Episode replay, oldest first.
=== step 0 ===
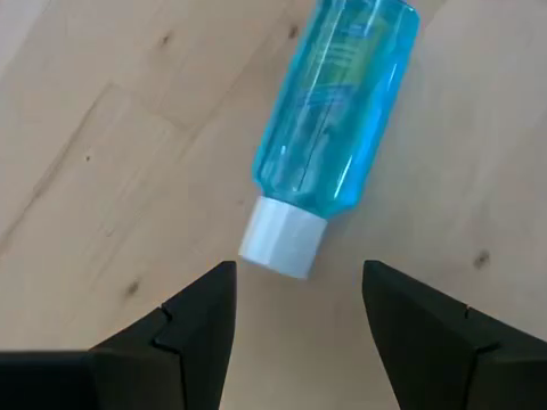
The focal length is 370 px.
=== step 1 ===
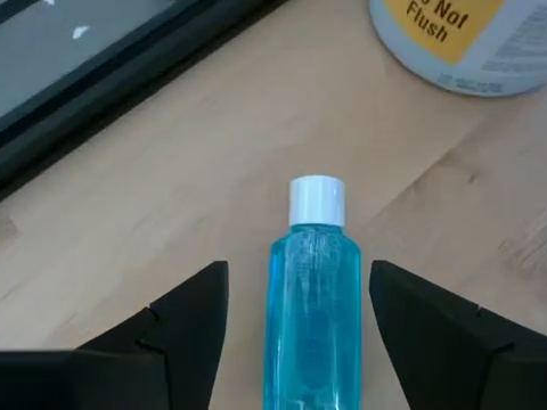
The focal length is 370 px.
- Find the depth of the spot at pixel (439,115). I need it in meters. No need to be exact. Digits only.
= 0.17
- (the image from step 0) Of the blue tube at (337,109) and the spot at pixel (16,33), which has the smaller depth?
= blue tube at (337,109)
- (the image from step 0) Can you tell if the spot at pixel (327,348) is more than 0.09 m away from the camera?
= Yes
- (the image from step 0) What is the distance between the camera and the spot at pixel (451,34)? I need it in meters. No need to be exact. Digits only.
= 0.13
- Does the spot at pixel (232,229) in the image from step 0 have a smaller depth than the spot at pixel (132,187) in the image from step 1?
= Yes
